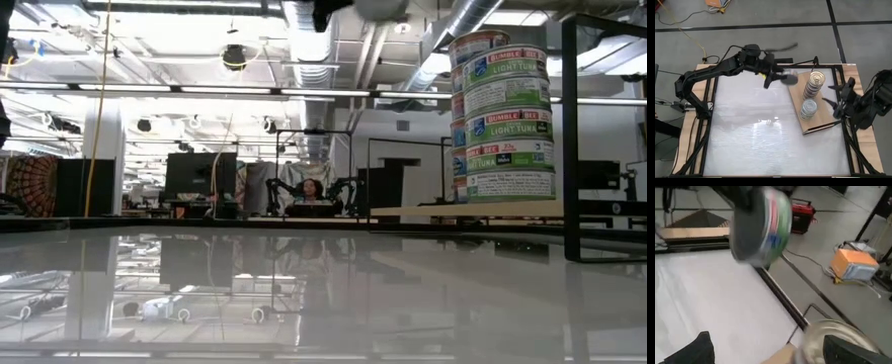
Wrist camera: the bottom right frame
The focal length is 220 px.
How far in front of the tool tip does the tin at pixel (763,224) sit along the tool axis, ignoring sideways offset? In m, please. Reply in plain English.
Along the gripper's pointing direction, the tin at pixel (763,224) lies ahead of the fingertips by 0.15 m.
